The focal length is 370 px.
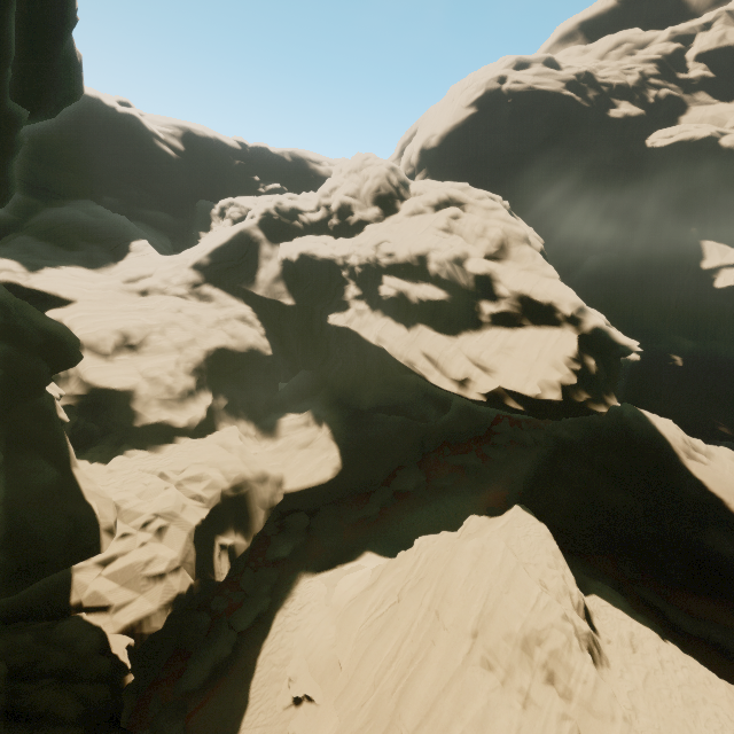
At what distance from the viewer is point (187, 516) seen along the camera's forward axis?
18.5 m

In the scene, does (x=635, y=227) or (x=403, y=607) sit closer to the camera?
(x=403, y=607)

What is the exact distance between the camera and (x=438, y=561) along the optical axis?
17391 mm

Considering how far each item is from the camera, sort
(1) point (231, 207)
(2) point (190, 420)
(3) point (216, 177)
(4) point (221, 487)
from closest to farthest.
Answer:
(4) point (221, 487) → (2) point (190, 420) → (1) point (231, 207) → (3) point (216, 177)

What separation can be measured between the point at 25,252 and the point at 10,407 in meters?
25.4

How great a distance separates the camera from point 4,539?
398 inches

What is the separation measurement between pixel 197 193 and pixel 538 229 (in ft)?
185

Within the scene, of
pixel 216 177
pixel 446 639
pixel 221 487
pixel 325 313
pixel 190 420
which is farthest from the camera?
pixel 216 177

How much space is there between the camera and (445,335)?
85.9 ft

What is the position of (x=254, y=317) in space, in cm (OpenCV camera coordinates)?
(-1003, -443, 3259)

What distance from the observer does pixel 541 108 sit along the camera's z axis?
2443 inches

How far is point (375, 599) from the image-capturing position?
19016mm

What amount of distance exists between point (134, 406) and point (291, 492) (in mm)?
11241

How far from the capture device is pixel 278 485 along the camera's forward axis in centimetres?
2475

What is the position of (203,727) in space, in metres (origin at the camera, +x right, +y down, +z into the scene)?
(-7.15, 15.77, 16.05)

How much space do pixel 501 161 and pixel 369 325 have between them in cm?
5678

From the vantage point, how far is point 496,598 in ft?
48.5

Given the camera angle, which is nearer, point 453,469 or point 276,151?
point 453,469

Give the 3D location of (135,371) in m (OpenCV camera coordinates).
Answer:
(-14.89, 0.26, 23.64)

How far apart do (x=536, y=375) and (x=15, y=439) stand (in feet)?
80.5

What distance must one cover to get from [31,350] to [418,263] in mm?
23803

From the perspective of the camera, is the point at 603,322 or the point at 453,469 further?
the point at 453,469

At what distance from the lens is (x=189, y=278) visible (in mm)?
32562
